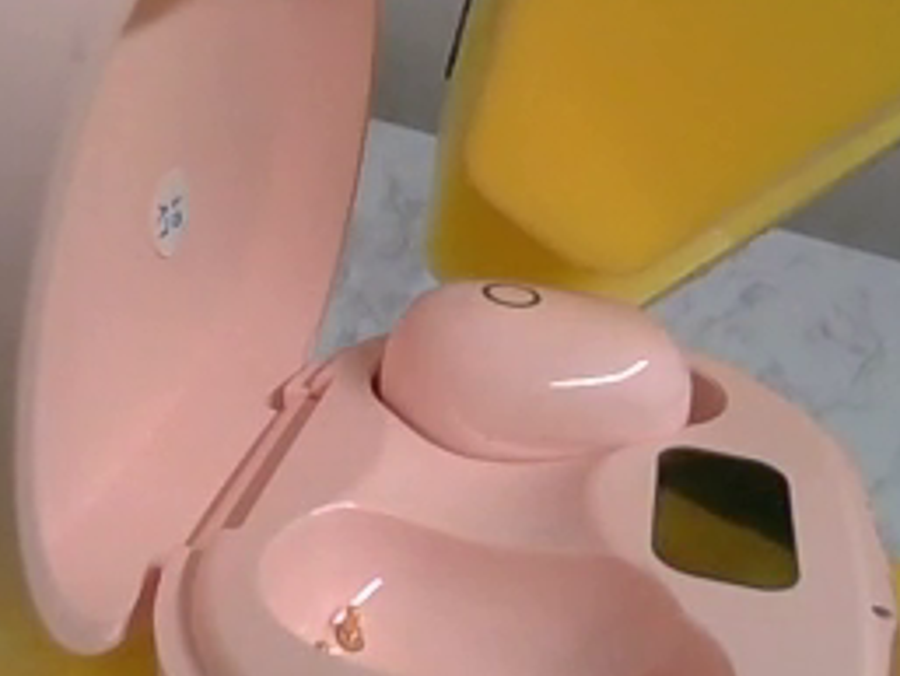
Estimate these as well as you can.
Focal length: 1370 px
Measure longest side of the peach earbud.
The span of the peach earbud along its longest direction is 2.0 centimetres.
